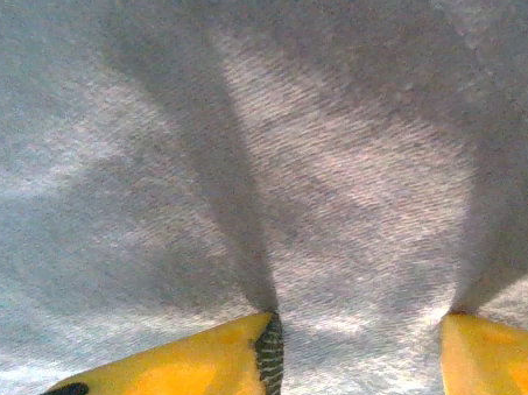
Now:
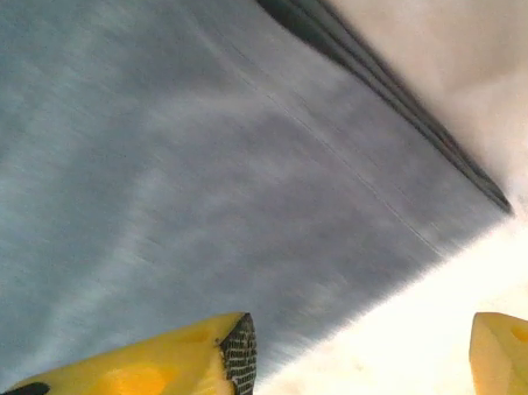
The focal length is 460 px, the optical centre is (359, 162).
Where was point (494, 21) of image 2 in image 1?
out of view
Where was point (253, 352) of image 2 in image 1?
on the gripper
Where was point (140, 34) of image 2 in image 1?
out of view
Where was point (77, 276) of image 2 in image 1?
out of view
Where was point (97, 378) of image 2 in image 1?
on the gripper
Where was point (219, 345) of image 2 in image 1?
on the gripper
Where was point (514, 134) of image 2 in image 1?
out of view
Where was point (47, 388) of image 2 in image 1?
on the gripper
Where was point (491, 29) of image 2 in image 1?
out of view
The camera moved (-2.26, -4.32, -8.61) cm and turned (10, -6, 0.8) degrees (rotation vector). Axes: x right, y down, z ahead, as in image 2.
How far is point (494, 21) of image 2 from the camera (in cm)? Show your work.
Match in image 1: out of view, so can't triangulate
Estimated depth ~ 11.9 cm
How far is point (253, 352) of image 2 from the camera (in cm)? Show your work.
Match in image 1: it moves with the camera, so can't triangulate
Estimated depth ~ 9.5 cm
